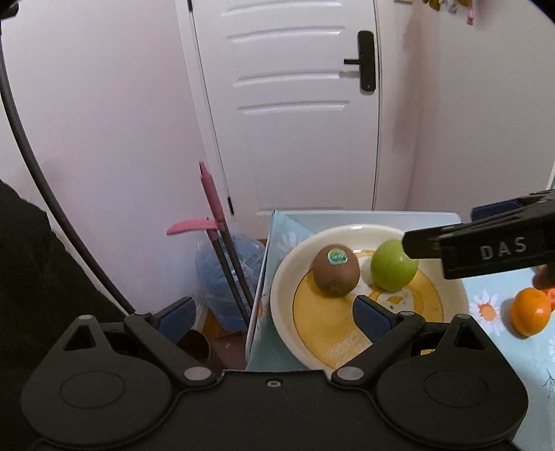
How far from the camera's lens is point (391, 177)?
1178 mm

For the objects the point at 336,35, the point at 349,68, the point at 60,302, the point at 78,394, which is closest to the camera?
the point at 78,394

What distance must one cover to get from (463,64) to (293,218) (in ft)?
2.545

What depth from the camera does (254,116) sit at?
1074 mm

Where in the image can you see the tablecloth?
(493, 333)

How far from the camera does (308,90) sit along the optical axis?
3.180 feet

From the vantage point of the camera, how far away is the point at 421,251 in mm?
144

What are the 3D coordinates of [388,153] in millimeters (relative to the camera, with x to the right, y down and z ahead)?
(541, -413, 1099)

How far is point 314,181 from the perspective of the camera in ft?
4.129

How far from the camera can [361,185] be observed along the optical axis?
1.236m

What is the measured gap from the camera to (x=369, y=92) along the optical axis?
3.044 feet

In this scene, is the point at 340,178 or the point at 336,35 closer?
the point at 336,35

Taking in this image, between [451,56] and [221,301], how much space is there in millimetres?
1216

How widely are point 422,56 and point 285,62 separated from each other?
0.597m

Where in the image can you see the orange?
(531, 312)

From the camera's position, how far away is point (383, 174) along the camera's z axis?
3.855 ft

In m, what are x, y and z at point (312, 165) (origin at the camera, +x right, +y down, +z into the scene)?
(0.180, -0.361, 1.202)

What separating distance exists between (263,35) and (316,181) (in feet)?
2.465
